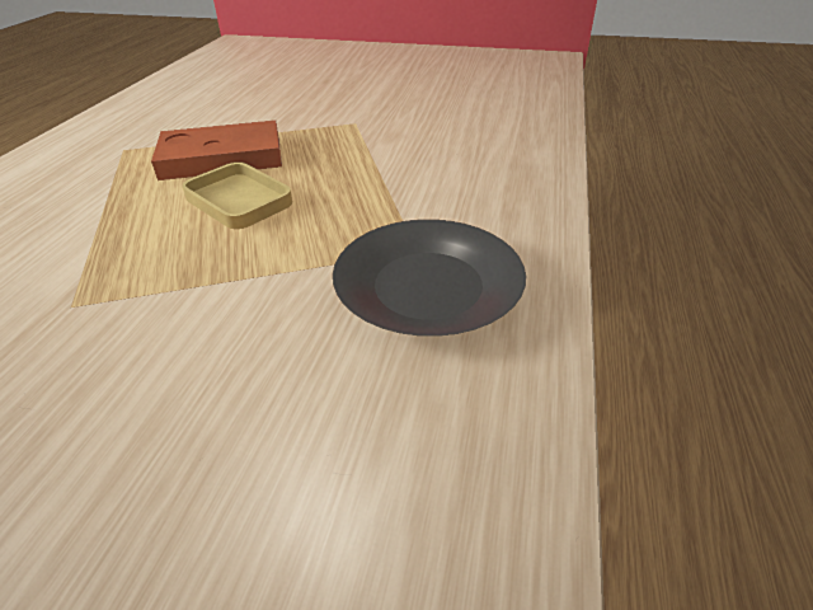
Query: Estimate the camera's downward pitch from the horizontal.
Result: approximately 40 deg
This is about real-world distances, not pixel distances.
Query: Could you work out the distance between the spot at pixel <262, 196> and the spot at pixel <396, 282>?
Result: approximately 273 millimeters
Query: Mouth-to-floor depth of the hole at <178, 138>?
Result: approximately 4 millimeters
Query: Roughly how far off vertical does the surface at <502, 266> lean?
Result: approximately 63 deg
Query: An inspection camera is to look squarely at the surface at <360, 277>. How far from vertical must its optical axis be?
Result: approximately 25 deg
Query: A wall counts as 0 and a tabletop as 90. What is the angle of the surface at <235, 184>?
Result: approximately 90 deg
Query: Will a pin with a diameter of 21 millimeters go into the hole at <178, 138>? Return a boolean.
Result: true
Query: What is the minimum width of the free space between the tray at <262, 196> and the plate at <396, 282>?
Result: approximately 150 millimeters
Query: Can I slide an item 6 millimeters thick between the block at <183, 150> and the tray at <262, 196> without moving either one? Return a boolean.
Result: true
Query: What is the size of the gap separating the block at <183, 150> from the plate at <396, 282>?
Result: approximately 262 millimeters
